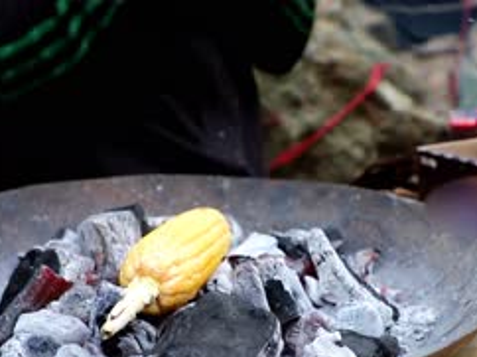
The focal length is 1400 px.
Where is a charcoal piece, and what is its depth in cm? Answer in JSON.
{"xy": [213, 350], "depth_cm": 94.7}
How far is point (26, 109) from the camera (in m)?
1.363
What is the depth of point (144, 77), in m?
1.385
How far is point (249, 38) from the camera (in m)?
1.460
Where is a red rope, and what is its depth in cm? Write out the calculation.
Pixel: (332, 121)
Opposite edges: (271, 170), (387, 68)
Span in pixels = √((387 − 271)² + (170 − 68)²) = 154 px
Physical span ≈ 26.5 cm
Depth = focal length × physical span / span in pixels = 1400 × 26.5 / 154 = 240.9 cm
